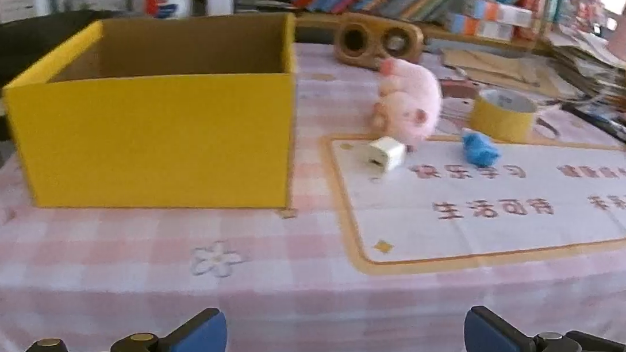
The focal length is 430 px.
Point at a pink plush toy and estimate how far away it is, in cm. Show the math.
Position in the image: (407, 109)
Endpoints: (378, 100), (440, 109)
Apparent span = √((440 - 378)² + (109 - 100)²) = 63 px
True span ≈ 6.7 cm
Distance = focal length × true span / apparent span = 430 × 6.7 / 63 = 45.7 cm
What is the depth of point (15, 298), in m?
0.251
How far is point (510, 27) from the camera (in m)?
0.806
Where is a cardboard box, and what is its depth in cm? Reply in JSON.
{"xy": [142, 112], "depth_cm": 27.7}
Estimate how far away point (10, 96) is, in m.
0.246
